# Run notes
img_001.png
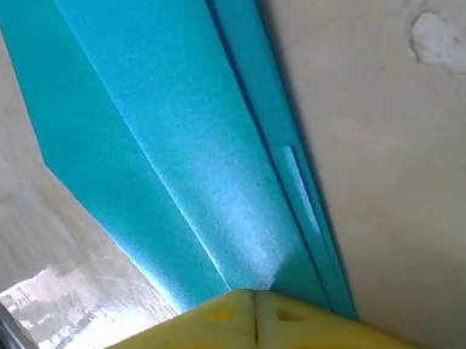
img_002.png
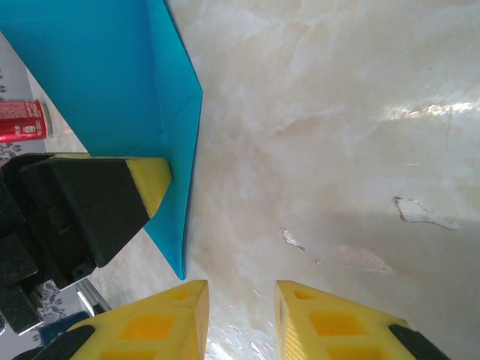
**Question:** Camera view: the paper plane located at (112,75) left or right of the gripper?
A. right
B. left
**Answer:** B.

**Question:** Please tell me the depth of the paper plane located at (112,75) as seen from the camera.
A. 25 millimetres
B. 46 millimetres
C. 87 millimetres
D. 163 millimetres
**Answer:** D.

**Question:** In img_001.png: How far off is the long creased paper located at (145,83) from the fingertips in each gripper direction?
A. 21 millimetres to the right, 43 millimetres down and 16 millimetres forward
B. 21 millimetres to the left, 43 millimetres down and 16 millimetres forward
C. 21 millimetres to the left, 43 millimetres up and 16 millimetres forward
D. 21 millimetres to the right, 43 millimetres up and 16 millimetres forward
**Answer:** C.

